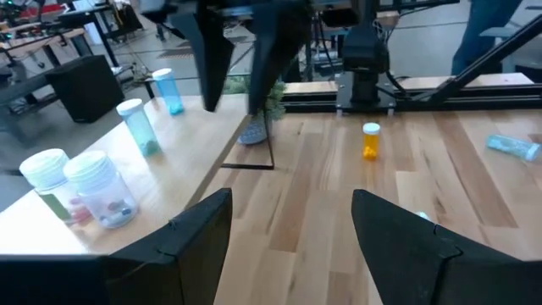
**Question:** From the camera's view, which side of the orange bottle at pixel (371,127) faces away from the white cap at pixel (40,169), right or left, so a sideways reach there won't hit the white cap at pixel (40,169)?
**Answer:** right

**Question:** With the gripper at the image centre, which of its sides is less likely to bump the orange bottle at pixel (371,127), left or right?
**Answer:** left

